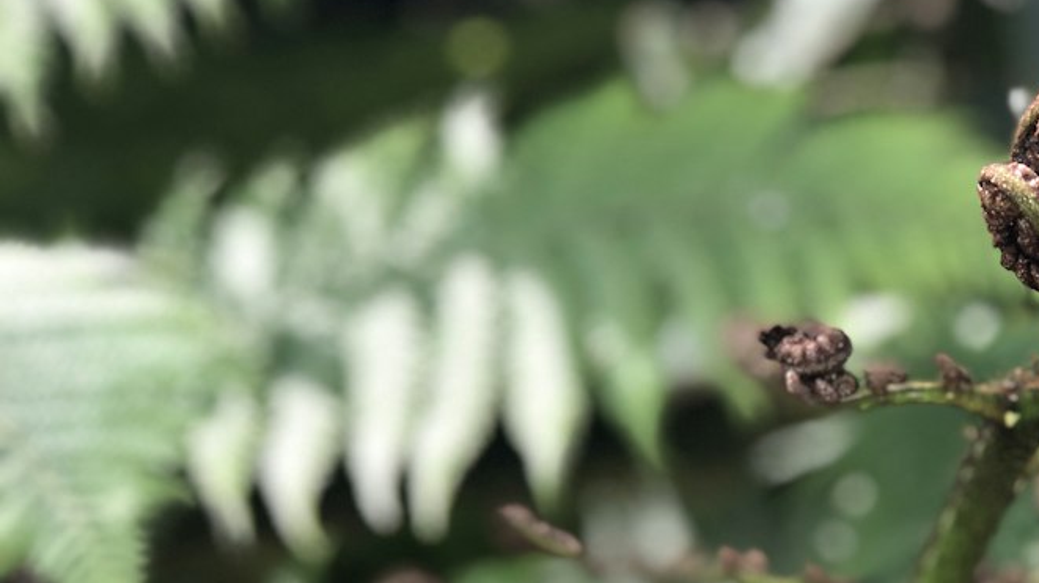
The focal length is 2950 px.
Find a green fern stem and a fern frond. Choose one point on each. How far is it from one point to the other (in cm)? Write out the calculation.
Green fern stem: at (986, 503), depth ≈ 40.2 cm
Fern frond: at (550, 283), depth ≈ 68.9 cm
Difference across the image ≈ 9.3 cm
Depth difference = 68.9 − 40.2 = 28.7 cm
Total distance = √(difference across the image² + depth difference²) = √(9.3² + 28.7²) = 30.2 cm
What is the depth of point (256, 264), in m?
0.702
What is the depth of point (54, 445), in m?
0.537
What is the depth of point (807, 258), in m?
0.692
